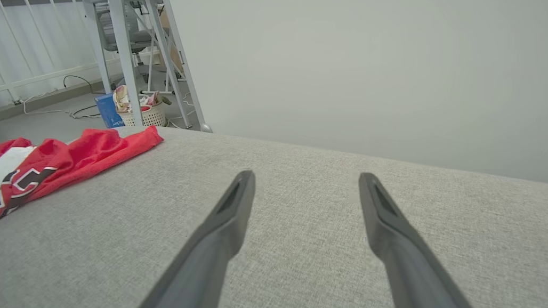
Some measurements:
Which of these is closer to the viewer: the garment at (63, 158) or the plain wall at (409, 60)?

garment

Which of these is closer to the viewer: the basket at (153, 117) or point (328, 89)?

point (328, 89)

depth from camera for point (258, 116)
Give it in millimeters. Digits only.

670

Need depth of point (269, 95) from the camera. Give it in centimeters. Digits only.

61.7

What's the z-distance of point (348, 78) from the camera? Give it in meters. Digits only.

0.485

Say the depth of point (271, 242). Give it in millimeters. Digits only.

201

